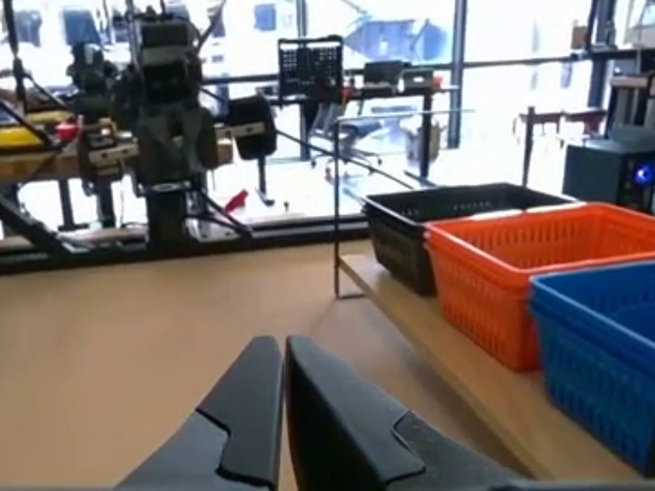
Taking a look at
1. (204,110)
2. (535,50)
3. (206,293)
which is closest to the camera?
(204,110)

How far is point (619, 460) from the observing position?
31.8 centimetres

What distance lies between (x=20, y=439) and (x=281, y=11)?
11.590 ft

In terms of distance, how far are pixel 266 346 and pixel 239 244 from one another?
2.173ft

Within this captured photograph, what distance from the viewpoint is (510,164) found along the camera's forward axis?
12.421 ft

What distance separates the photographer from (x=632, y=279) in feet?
1.253

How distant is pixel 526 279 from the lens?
37.2 cm

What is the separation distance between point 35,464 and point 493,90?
154.47 inches

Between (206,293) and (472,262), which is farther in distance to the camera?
(206,293)

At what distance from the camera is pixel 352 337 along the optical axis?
541 millimetres

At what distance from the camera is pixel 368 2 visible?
3666 mm

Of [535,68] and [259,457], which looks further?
[535,68]

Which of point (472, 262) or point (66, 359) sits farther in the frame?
point (66, 359)

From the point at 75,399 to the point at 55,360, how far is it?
0.067 meters

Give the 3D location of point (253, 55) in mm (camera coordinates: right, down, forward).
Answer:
(-452, -1138, 3578)

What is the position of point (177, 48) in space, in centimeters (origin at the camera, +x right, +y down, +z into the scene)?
(-14.2, -18.6, 55.0)

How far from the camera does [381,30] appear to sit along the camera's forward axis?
3722 millimetres

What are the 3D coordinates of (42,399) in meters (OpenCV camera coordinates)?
(-0.216, 0.117, 0.420)

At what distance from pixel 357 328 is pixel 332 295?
7.8 cm

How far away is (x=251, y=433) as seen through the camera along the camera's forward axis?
0.222 feet

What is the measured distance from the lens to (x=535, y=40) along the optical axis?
154.60 inches

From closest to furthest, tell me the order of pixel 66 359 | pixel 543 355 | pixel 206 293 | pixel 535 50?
pixel 543 355
pixel 66 359
pixel 206 293
pixel 535 50

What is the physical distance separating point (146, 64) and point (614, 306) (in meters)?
0.421
